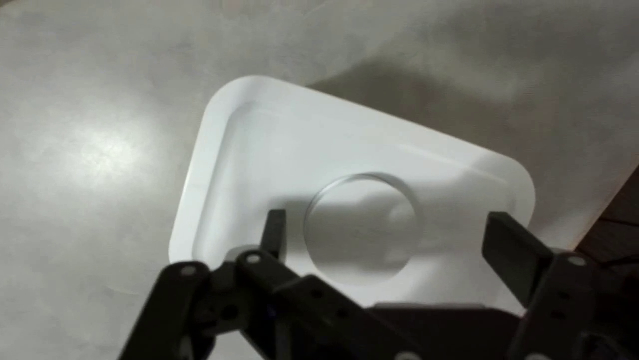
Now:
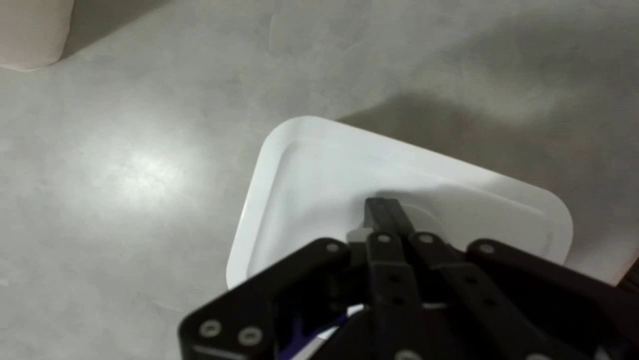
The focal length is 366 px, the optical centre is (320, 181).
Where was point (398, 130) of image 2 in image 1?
[362, 101]
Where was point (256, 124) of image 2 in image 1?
[211, 93]
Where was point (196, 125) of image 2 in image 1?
[145, 94]
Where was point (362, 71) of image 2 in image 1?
[325, 37]
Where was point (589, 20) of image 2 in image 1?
out of view
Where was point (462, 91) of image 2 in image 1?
[428, 60]
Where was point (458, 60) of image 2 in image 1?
[425, 27]
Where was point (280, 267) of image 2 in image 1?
on the gripper
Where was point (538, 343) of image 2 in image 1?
on the gripper
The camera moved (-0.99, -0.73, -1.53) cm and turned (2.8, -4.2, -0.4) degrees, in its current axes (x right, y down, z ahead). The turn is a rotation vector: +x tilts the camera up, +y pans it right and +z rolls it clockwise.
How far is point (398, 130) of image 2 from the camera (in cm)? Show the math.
Same point in image 1: (362, 101)
Lens distortion: small
With the camera's turn undone = (362, 101) rotated by (-2.8, 4.2, 0.4) degrees = (389, 119)
Shift in y = 119 - 130 = -11 px
Pixels from centre = 119 - 181 = -62 px
Depth = (focal length · move down - pixels from centre · move ahead) / shift = (366 · (-0.73) - (-62) · (-1.53)) / (-11) = (-267.18 - 94.86) / (-11) = -362.04 / (-11) = 32.9 cm
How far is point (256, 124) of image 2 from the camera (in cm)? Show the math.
Same point in image 1: (211, 93)
Lens distortion: small
With the camera's turn undone = (211, 93) rotated by (-2.8, 4.2, 0.4) degrees = (241, 113)
Shift in x = 241 - 256 = -15 px
Pixels from centre = 241 - 320 = -79 px
Depth = (focal length · move right - pixels from centre · move ahead) / shift = (366 · (-0.99) - (-79) · (-1.53)) / (-15) = (-362.34 - 120.87) / (-15) = -483.21 / (-15) = 32.2 cm
